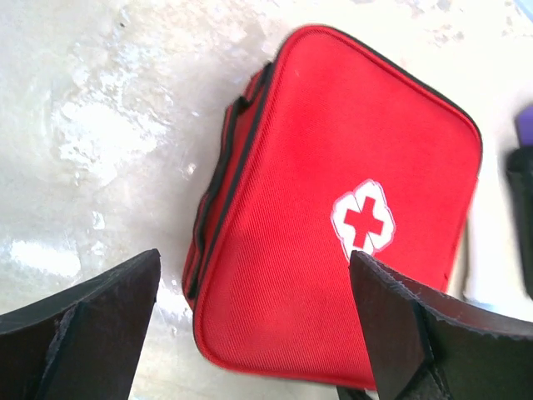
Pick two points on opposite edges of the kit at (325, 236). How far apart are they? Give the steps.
Real size ≈ 24.9 cm
Opposite edges: (286, 377), (377, 52)
Size in pixels = √((377 - 286)² + (377 - 52)²) = 337 px
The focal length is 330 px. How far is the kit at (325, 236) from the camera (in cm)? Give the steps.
Depth = focal length × real size / size in pixels = 330 × 24.9 / 337 = 24.4 cm
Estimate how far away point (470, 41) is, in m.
0.420
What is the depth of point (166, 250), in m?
0.288
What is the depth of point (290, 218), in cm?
22.5
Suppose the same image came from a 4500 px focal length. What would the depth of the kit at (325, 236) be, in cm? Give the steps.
Depth = focal length × real size / size in pixels = 4500 × 24.9 / 337 = 332.5 cm
